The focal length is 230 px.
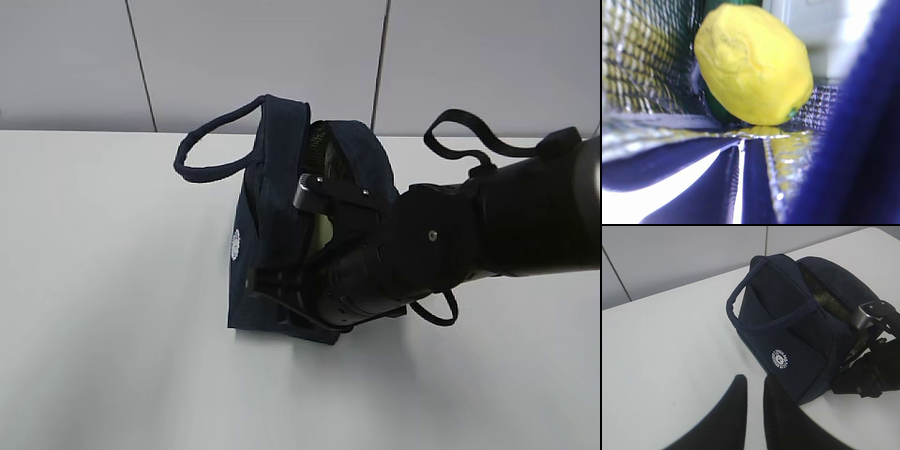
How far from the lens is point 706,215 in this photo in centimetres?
5.8

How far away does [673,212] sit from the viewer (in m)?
0.060

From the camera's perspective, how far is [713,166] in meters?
0.087

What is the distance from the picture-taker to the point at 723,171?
8.3 centimetres

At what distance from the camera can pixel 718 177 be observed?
7.9 cm

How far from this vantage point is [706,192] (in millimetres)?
70
